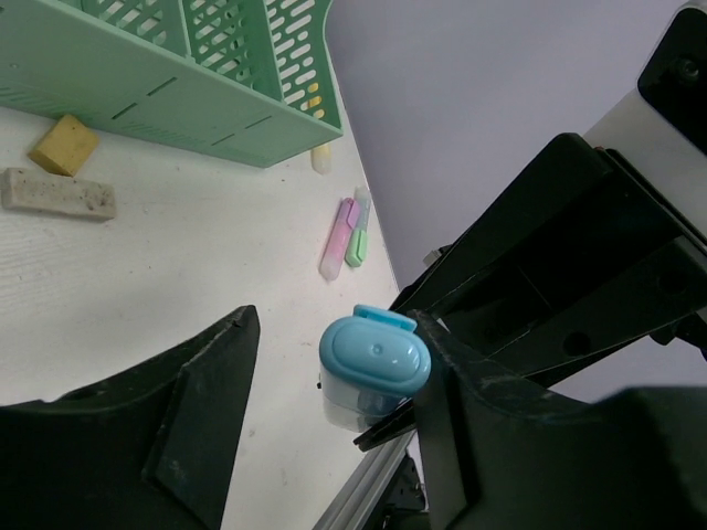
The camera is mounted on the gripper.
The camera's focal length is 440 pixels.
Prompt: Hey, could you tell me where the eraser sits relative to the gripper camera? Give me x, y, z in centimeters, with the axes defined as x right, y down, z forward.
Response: (-15.4, -4.1, 23.1)

